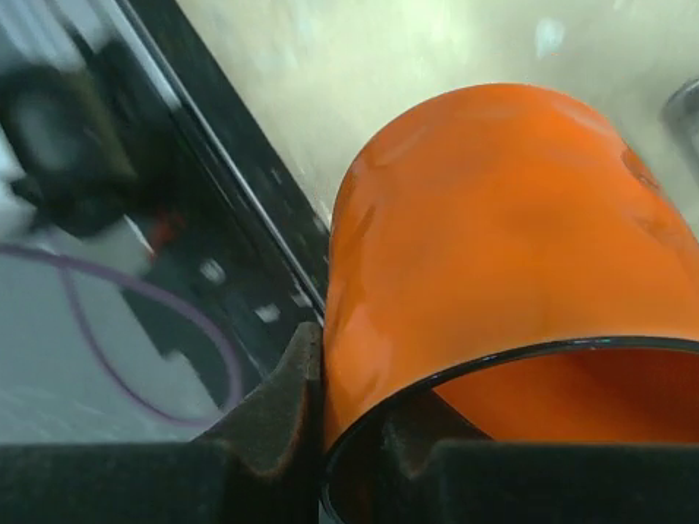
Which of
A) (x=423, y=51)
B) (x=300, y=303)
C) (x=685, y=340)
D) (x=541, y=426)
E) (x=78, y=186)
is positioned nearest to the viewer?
(x=685, y=340)

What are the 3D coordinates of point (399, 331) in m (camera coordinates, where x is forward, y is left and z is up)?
(0.095, -0.008, -0.012)

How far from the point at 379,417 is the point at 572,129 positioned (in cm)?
7.3

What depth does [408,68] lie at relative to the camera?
0.366m

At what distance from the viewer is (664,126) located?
329 millimetres

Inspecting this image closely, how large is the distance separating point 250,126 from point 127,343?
194 millimetres

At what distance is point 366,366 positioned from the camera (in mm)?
96

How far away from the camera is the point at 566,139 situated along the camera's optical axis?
11.5 centimetres

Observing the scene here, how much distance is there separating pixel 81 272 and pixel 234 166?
0.155 metres

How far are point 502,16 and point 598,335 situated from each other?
0.313 meters

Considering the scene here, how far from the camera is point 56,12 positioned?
16.89 inches

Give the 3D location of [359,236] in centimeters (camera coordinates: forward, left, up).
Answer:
(12.1, -0.2, 0.5)

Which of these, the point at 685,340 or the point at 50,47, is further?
the point at 50,47

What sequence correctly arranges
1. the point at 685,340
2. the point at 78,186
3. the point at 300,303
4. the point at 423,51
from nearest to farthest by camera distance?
the point at 685,340 < the point at 78,186 < the point at 423,51 < the point at 300,303

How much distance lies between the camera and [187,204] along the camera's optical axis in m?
0.415

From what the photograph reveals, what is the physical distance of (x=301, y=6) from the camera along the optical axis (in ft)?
1.250

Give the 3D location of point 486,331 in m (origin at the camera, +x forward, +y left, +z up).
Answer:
(0.087, -0.021, -0.011)

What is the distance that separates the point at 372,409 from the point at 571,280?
0.121 ft

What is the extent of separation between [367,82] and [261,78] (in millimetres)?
76

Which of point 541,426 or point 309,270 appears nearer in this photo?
point 541,426

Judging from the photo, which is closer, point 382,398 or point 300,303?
point 382,398

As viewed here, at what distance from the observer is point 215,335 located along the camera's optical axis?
423mm

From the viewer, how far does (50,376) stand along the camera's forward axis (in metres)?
0.473
